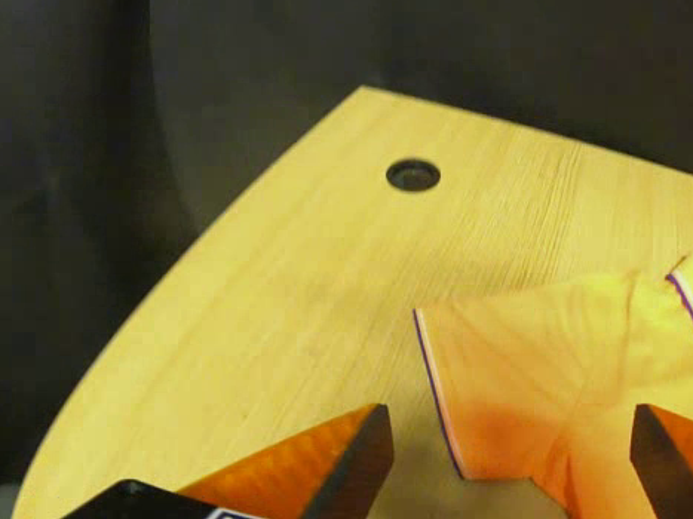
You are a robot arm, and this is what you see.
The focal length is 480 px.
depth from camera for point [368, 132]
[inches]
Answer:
21.4in or so.
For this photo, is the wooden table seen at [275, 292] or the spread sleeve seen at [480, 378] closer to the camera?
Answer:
The closer one is the spread sleeve.
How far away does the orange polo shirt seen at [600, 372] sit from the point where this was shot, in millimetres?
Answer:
Estimated at 301mm.
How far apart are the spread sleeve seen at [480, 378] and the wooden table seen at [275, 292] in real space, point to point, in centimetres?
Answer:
Just about 17.9cm.
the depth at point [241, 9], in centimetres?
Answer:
About 57.3cm.
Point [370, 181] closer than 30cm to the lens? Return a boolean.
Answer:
False
